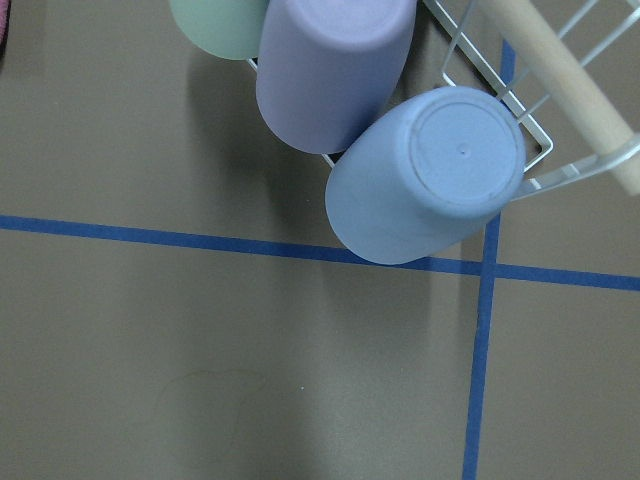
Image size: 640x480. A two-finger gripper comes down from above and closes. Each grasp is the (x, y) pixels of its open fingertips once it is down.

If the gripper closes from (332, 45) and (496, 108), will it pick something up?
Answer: No

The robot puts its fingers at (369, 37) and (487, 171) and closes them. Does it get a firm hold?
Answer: No

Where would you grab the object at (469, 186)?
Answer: [[355, 109], [478, 252]]

